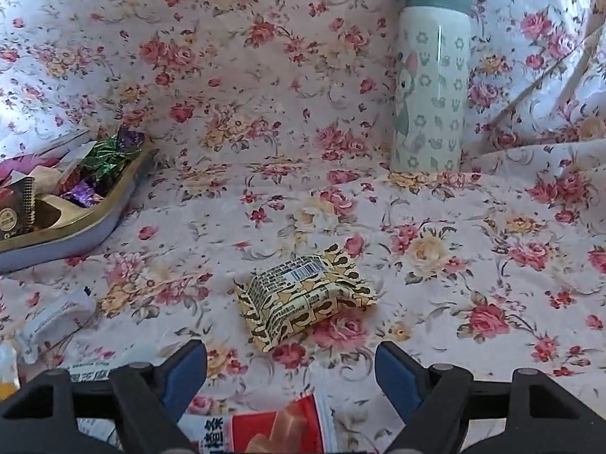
<question>Which way does the pale green bottle need to move relative to the camera to reach the red packet seen at 274,427, farther or closer?</question>
<answer>Closer.</answer>
<question>To get the yellow-and-black packet seen at 305,297 to the red packet seen at 274,427, which way does it have to go in the frame: down or up?</question>
<answer>Down.</answer>
<question>Getting the yellow-and-black packet seen at 305,297 to the gold-rimmed tin seen at 24,250 means moving it which way on screen, right or left?</question>
<answer>Left.</answer>
